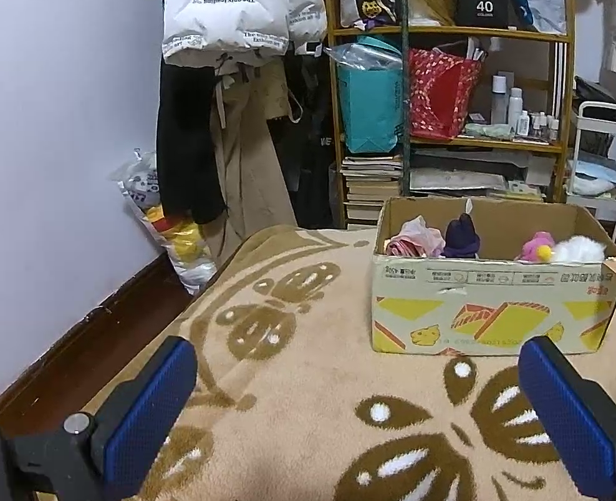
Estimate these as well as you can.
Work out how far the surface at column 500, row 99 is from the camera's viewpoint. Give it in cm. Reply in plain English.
From the viewpoint of this photo, the surface at column 500, row 99 is 98.0 centimeters away.
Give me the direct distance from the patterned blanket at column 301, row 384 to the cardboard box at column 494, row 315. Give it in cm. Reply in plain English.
distance from the patterned blanket at column 301, row 384 to the cardboard box at column 494, row 315 is roughly 19.1 centimeters
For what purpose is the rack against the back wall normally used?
Storing and organising belongings
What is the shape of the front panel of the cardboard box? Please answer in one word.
Rectangular
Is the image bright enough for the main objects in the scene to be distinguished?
Yes, the lighting is sufficient for the main objects to be seen clearly.
